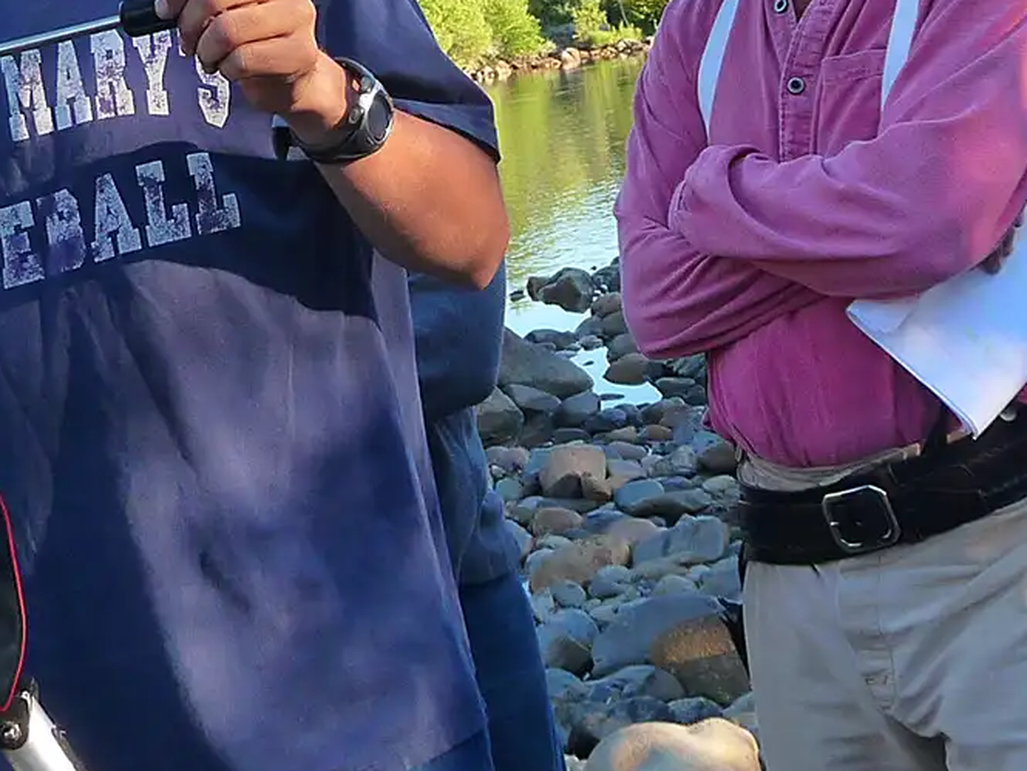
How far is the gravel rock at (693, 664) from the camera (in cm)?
579.3
